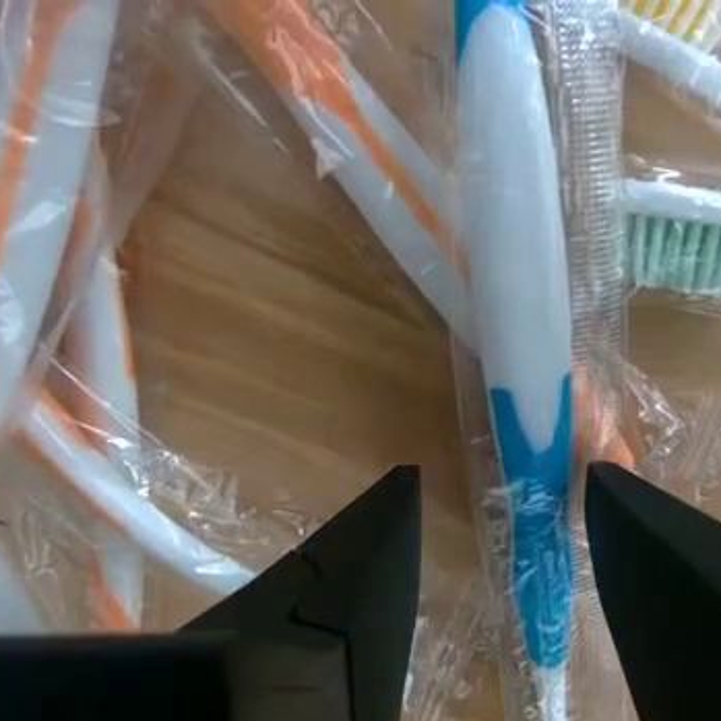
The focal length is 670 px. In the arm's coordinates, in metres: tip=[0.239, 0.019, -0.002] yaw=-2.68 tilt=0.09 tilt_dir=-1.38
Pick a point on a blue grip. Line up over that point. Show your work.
Blue grip: at (513, 354)
Where the gripper would land: (514, 483)
Offset right in the picture ≈ -0.002 m
Offset up in the picture ≈ 0.023 m
Picture right, in the arm's axes = (cos(yaw), sin(yaw)) = (cos(-2.68), sin(-2.68)) = (-0.895, -0.445)
Picture up, in the arm's axes = (-sin(yaw), cos(yaw)) = (0.445, -0.895)
Move = offset right × picture right + offset up × picture up = -0.002 × (-0.895, -0.445) + 0.023 × (0.445, -0.895) = (0.012, -0.020) m
Goal = tip + move = (0.239, 0.019) + (0.012, -0.020) = (0.251, -0.001) m
Length of the move = √(0.012² + (-0.020)²) = 0.023 m
Already lined up (within 0.02 m)? 0.023 ≥ 0.02, so no
